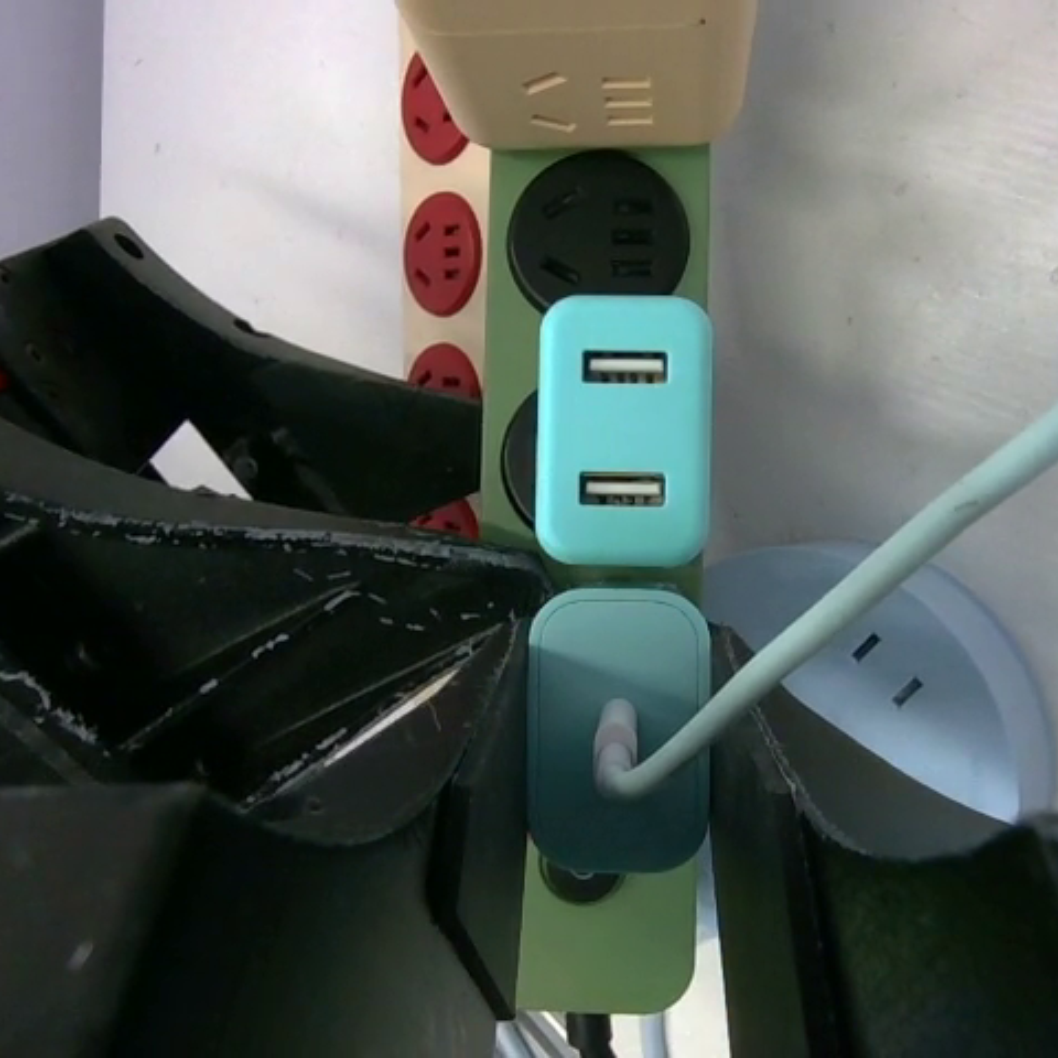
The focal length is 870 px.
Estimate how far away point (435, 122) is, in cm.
25.6
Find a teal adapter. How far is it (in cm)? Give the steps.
Position in the image: (627, 362)
Opposite edges: (623, 296), (623, 565)
Apparent size = 565 − 296 = 269 px
Actual size ≈ 3.9 cm
Depth = focal length × actual size ÷ apparent size = 870 × 3.9 ÷ 269 = 12.6 cm
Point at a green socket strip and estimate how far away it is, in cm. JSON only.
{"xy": [613, 957], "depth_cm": 17.2}
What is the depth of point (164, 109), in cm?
44.2
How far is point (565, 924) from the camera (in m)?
0.17
